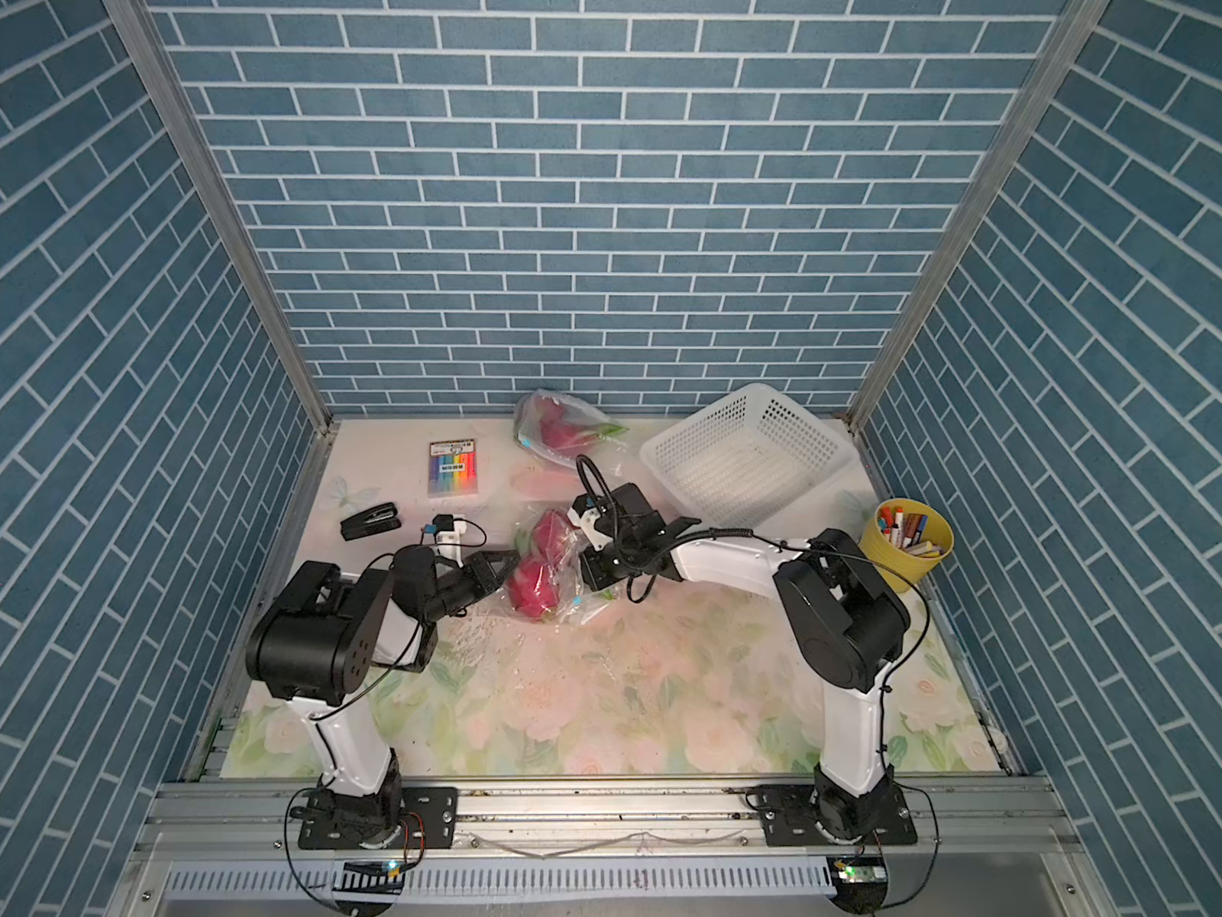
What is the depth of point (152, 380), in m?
0.76
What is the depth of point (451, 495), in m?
1.11
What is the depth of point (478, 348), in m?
1.13
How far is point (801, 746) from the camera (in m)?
0.82
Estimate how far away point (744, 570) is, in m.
0.60
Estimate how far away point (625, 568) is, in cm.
83.5
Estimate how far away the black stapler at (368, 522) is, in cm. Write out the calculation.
Edge pixels: (341, 531), (396, 513)
Actual size ≈ 10.1 cm
Size in the image = sqrt((396 - 341)^2 + (531 - 513)^2) = 58 px
Focal length ≈ 560 px
Depth = focal length * actual size / size in the image = 560 * 10.1 / 58 = 97.5 cm
